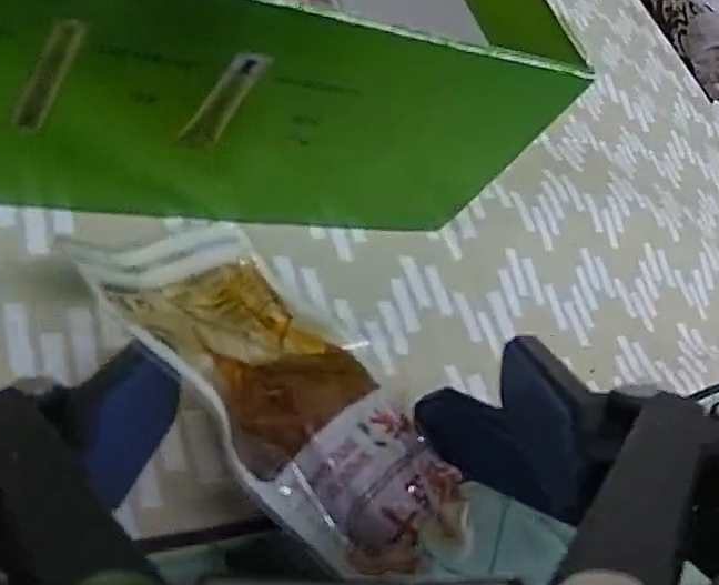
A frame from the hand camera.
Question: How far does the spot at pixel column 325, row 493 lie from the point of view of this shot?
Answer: 143 millimetres

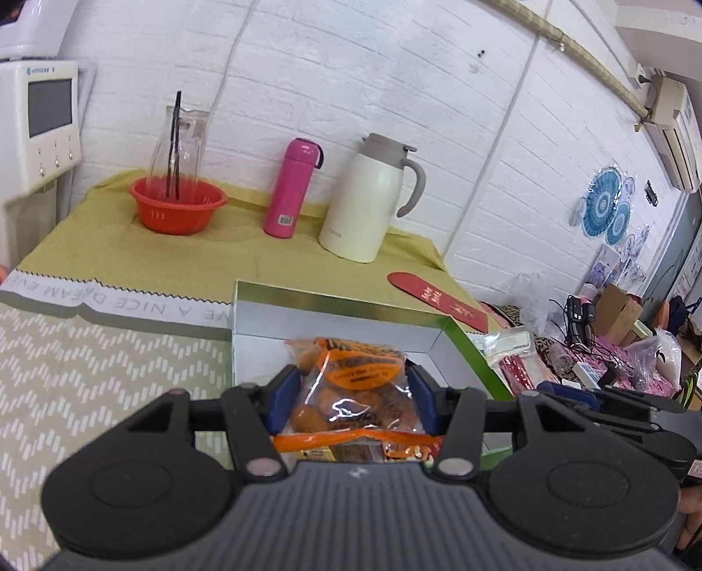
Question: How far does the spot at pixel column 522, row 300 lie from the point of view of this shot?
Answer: 1060 millimetres

